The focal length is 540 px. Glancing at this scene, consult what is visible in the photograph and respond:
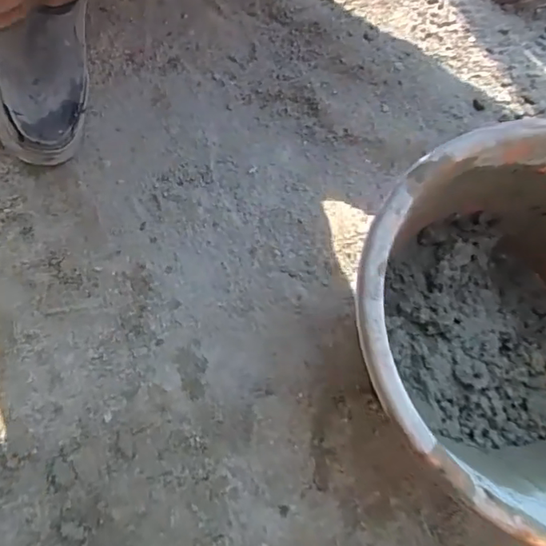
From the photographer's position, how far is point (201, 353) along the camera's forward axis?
0.53m

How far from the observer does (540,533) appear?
368 millimetres

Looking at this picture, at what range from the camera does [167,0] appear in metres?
0.60

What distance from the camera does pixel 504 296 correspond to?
1.878ft

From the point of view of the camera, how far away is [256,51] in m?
0.62

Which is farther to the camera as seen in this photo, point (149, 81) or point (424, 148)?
point (424, 148)

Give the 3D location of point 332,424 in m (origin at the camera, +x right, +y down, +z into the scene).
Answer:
(0.045, 0.132, 0.551)

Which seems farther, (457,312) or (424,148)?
(424,148)

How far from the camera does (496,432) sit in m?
0.56

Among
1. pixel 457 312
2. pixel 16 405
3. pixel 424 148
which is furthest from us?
pixel 424 148

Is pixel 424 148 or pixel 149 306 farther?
pixel 424 148

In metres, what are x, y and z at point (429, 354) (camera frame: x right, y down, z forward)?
(0.128, 0.064, 0.534)

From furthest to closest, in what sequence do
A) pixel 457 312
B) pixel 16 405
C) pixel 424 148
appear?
pixel 424 148 > pixel 457 312 > pixel 16 405

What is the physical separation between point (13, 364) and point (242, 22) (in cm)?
46.8

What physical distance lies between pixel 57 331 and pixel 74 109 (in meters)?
0.22

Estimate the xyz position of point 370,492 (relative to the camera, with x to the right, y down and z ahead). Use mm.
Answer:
(75, 186, 547)

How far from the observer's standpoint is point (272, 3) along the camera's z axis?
63.5 cm

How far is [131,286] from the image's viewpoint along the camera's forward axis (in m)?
0.53

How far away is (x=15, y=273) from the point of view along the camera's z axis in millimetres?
503

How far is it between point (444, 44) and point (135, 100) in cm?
38.5

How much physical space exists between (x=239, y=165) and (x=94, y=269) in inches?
7.62

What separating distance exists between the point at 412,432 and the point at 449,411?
7.04 inches

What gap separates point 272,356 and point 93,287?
186 millimetres
